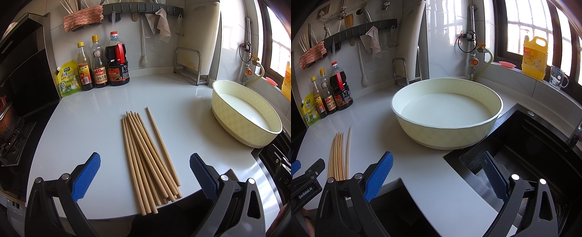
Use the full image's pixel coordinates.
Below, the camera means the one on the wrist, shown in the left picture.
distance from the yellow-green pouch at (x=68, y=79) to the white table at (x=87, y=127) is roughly 36.9 cm
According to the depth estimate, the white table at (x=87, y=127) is 28.1 cm from the camera.
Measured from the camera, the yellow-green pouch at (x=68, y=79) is 44.0 cm away.
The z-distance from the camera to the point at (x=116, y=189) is 15.9 cm.
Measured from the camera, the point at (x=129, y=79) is 50.4 cm away.
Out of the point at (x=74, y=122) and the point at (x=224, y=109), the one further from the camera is the point at (x=74, y=122).
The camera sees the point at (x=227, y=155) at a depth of 18.8 cm.
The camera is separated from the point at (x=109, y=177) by 17.6 cm.
